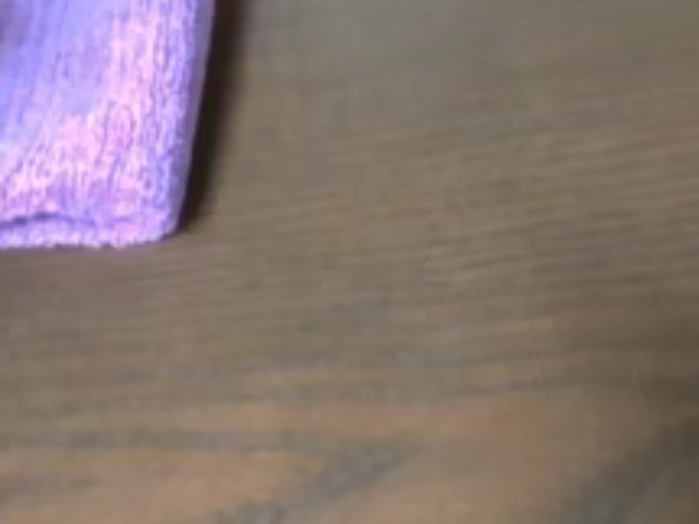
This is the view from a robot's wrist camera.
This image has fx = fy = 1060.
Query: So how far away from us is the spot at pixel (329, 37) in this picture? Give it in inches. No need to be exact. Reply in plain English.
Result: Seen from the camera, the spot at pixel (329, 37) lies at a depth of 14 inches.
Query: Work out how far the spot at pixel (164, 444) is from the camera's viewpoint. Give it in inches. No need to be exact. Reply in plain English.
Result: The spot at pixel (164, 444) has a depth from the camera of 12 inches.
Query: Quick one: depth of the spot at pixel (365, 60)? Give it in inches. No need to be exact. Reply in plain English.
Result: The spot at pixel (365, 60) sits 13 inches from the camera.
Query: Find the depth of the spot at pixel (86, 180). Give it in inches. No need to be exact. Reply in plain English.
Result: The z-distance from the camera to the spot at pixel (86, 180) is 12 inches.
